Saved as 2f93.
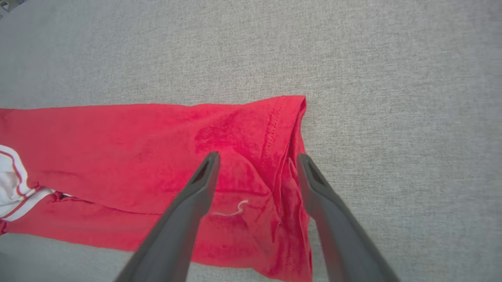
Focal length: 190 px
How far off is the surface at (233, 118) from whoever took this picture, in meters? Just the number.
0.148
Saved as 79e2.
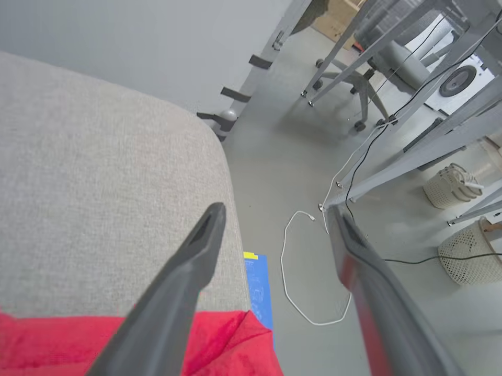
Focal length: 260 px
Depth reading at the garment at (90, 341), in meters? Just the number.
0.175
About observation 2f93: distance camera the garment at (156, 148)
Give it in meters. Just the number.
0.172
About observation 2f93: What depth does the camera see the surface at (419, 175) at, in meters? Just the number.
0.127
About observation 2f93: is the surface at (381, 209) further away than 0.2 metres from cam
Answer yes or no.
no
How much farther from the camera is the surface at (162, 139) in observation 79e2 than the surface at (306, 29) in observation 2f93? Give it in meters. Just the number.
0.188
